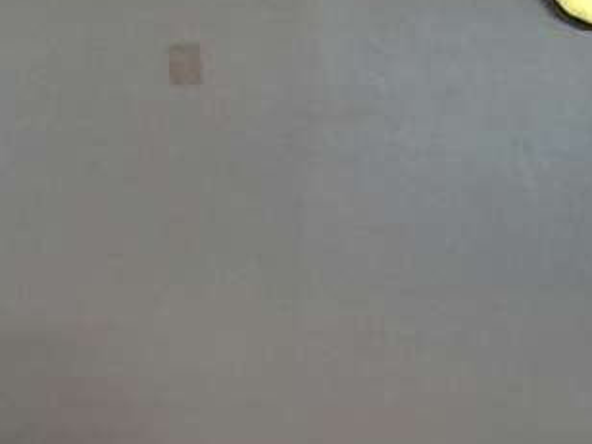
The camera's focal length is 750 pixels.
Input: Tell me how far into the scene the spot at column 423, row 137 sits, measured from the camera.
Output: 0.586m
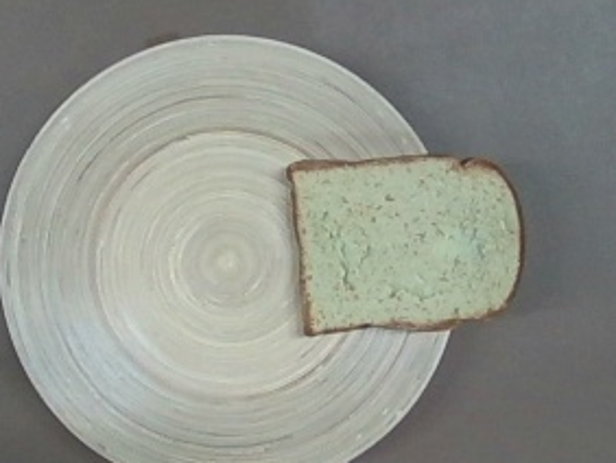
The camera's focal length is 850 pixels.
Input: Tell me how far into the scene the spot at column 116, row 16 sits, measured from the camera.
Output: 0.574m
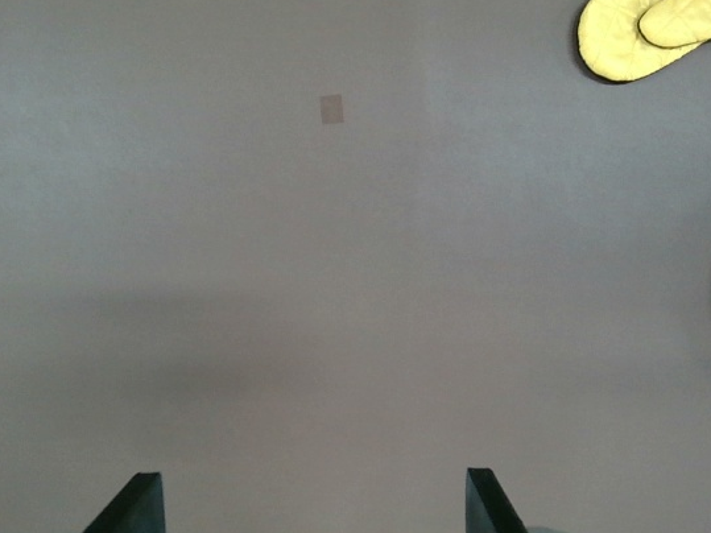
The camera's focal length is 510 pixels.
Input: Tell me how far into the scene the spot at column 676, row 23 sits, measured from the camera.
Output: 0.524m
